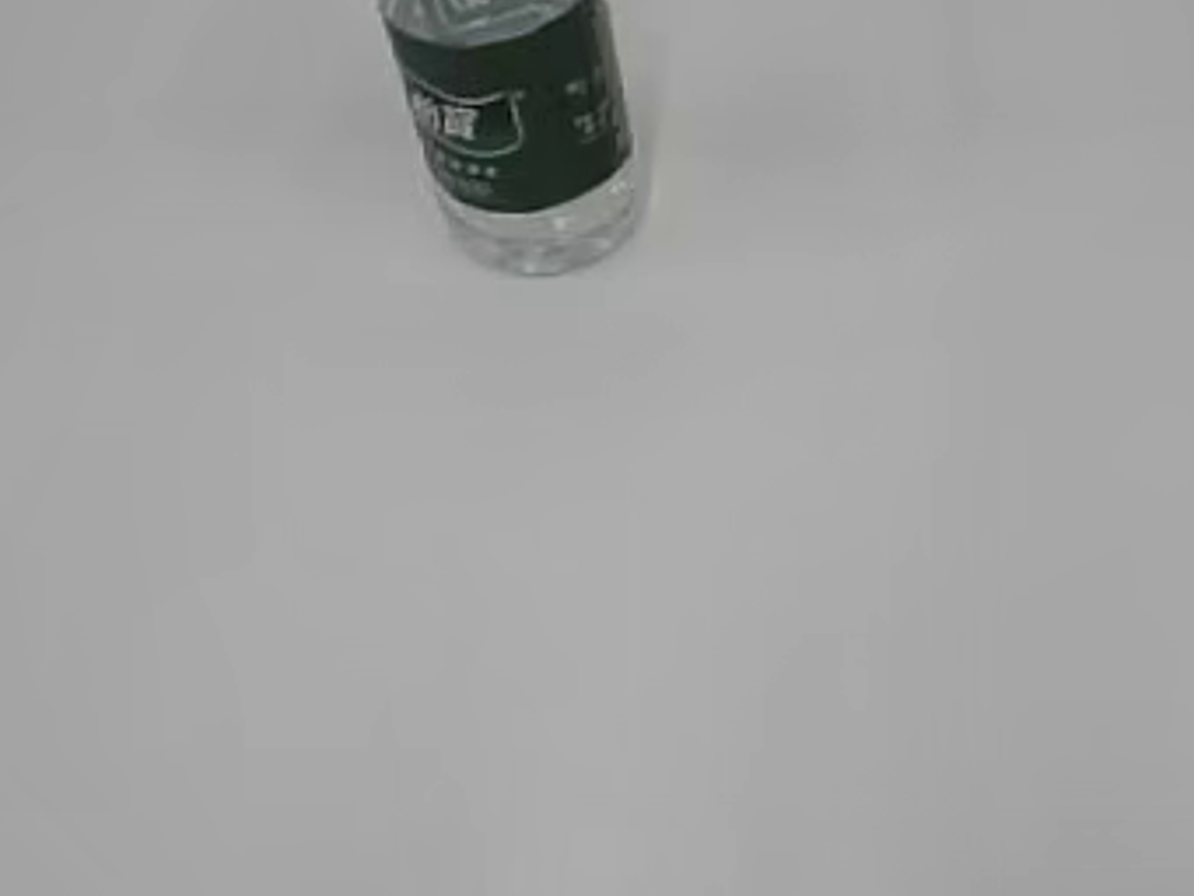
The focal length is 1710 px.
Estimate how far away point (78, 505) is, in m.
0.45
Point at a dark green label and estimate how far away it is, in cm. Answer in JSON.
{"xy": [519, 117], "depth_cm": 45.3}
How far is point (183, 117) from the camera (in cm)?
53.5
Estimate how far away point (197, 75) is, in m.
0.55
